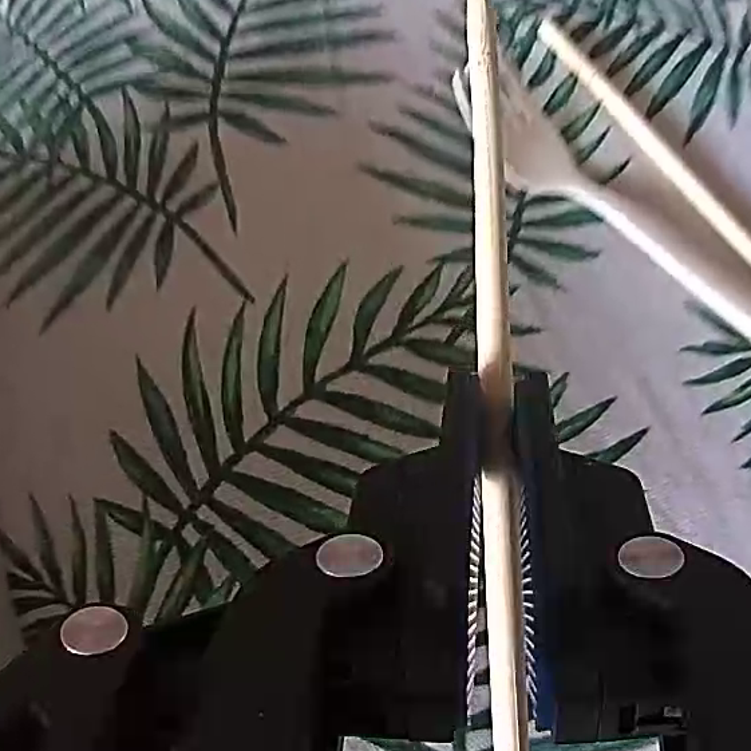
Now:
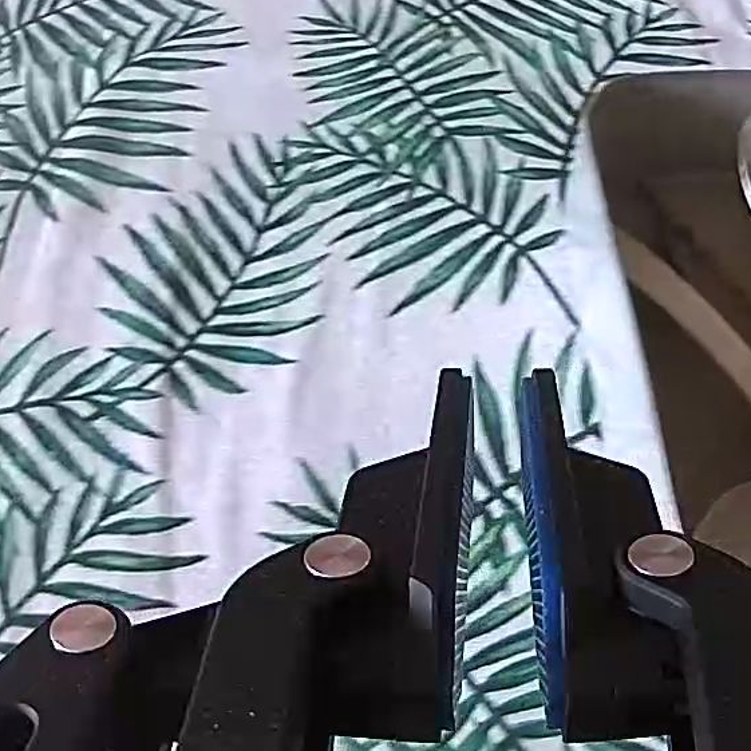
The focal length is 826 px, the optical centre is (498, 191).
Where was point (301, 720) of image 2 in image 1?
on the gripper
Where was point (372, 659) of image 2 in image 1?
on the gripper
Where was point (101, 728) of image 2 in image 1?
on the gripper
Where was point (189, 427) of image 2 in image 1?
out of view
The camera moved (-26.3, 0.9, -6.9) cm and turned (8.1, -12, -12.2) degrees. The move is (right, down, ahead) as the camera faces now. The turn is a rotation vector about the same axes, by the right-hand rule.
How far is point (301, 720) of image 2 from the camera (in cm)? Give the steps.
Same point in image 1: it moves with the camera, so can't triangulate
Depth by eye ~ 5.7 cm
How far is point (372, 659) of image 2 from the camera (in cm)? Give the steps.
Same point in image 1: it moves with the camera, so can't triangulate
Depth by eye ~ 7.1 cm
